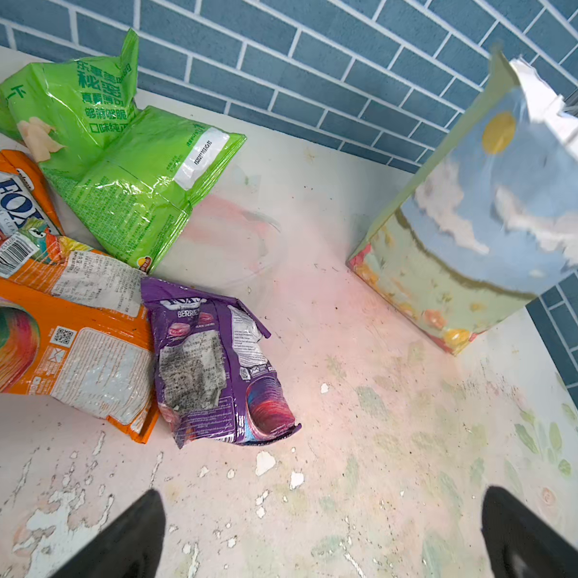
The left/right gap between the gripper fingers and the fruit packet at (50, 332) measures 0.189 m to the left.
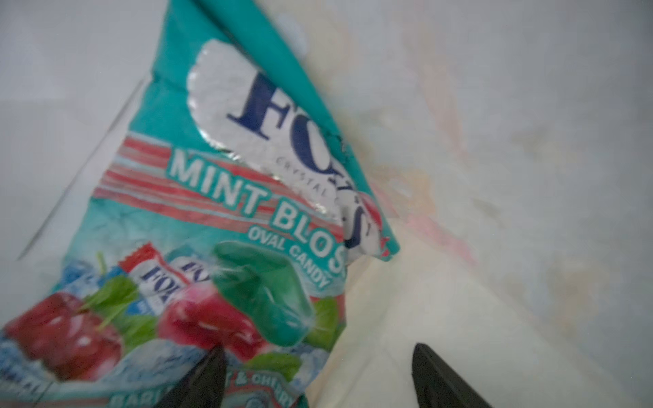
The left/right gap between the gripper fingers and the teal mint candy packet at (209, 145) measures 0.035 m to the left.
